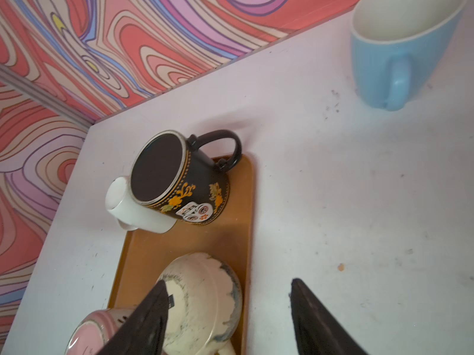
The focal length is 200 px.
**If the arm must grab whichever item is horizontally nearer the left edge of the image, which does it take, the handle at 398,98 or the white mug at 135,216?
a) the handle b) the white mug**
b

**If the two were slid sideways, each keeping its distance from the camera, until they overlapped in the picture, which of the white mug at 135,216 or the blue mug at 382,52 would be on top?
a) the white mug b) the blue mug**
b

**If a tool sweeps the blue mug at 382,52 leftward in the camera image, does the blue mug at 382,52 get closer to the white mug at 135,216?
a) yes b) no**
a

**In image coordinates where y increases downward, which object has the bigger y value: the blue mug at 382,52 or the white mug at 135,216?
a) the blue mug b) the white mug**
b

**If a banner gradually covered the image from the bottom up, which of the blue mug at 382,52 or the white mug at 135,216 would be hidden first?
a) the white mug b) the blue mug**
a

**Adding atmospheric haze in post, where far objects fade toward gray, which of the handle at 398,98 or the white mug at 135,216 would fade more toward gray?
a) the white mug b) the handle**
a

